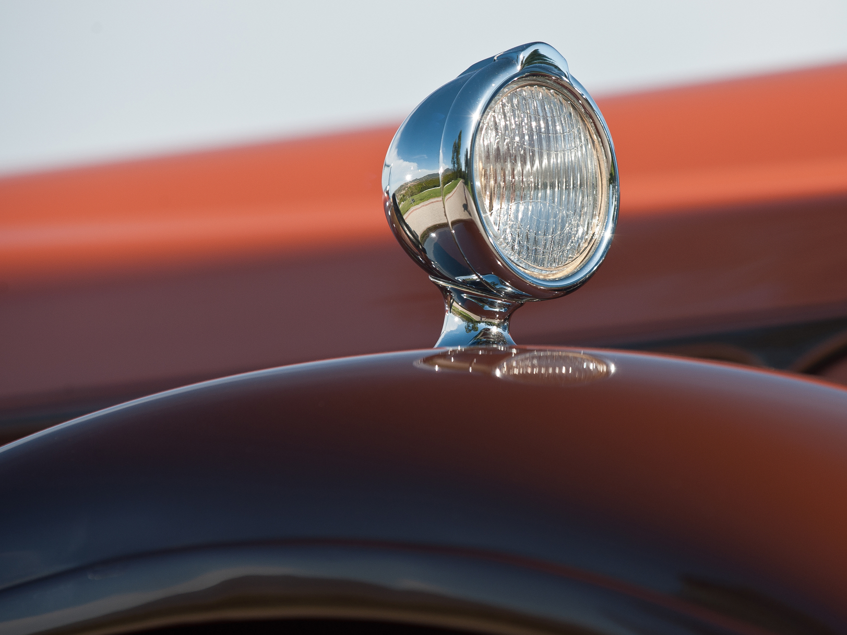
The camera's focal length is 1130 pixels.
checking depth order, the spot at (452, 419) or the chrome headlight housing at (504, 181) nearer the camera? the spot at (452, 419)
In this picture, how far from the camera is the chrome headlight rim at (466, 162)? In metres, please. approximately 0.390 metres
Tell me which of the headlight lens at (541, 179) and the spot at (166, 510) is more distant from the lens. the headlight lens at (541, 179)
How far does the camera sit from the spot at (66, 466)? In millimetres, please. approximately 314 millimetres
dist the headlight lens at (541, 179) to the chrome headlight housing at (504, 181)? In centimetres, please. approximately 2.0 centimetres
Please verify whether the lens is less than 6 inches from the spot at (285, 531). no
